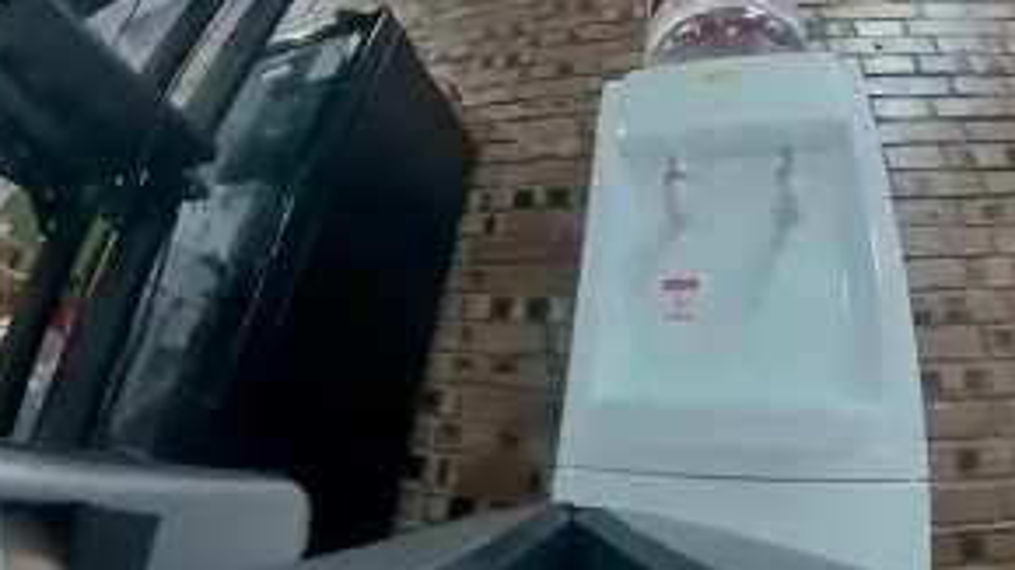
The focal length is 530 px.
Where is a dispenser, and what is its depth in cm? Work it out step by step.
Location: (747, 302)
Edges: (580, 280), (910, 318)
Span in the image = √((910 − 580)² + (318 − 280)²) = 332 px
Real span ≈ 29.1 cm
Distance = focal length × real span / span in the image = 530 × 29.1 / 332 = 46.5 cm
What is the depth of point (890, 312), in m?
0.395
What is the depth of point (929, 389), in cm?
69.2
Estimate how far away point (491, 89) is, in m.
1.206
